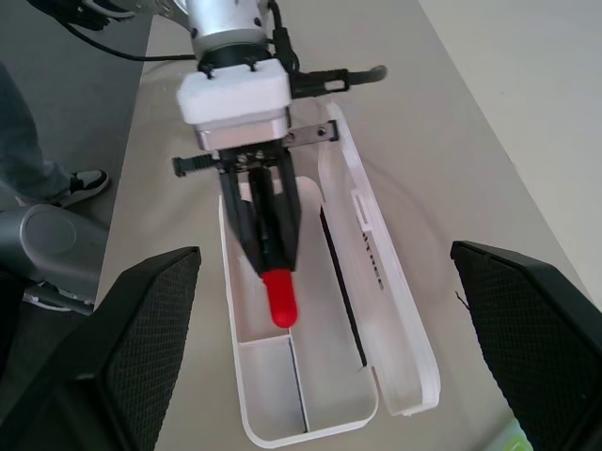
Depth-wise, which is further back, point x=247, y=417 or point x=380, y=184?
point x=380, y=184
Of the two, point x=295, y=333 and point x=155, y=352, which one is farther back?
point x=295, y=333
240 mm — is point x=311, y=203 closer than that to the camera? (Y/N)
N
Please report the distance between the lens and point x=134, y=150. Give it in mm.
about 358 mm
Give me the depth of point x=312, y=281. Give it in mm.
about 291 mm
